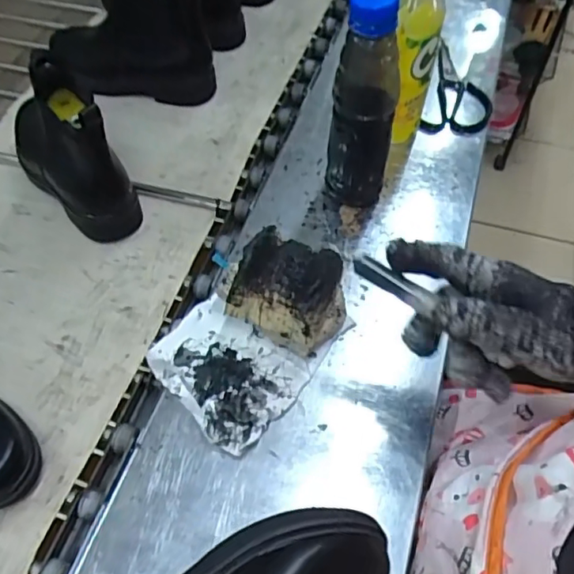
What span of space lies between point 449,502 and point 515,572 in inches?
3.11

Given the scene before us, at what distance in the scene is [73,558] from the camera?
1.471 feet

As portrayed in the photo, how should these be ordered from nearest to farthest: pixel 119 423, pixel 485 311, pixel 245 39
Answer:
pixel 485 311 → pixel 119 423 → pixel 245 39

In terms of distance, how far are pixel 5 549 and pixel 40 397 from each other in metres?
0.130

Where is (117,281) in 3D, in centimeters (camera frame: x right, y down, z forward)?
(-17.9, -0.6, 58.5)

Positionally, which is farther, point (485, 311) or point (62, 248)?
point (62, 248)

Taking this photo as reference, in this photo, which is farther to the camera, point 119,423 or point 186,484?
point 119,423

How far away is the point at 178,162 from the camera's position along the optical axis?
69.6 centimetres

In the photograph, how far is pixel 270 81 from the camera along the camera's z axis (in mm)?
783

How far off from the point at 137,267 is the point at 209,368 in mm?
166

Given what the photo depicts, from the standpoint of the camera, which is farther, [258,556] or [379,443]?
[379,443]

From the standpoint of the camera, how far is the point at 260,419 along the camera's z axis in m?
0.462

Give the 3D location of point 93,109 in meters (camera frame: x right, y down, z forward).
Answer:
(-0.180, -0.165, 0.516)

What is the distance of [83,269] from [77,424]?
17.4 centimetres

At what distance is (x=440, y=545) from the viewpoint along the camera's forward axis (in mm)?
364

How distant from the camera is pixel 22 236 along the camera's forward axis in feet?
2.042

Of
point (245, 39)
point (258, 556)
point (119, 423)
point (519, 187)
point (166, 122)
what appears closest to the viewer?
point (258, 556)

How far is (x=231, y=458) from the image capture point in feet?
1.477

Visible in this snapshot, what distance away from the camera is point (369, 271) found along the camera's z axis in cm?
41.5

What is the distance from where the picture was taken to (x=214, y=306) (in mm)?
527

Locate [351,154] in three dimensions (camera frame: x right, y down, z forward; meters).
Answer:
(0.063, -0.129, 0.541)

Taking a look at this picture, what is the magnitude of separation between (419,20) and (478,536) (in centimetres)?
46.9

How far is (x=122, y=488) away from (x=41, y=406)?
127mm
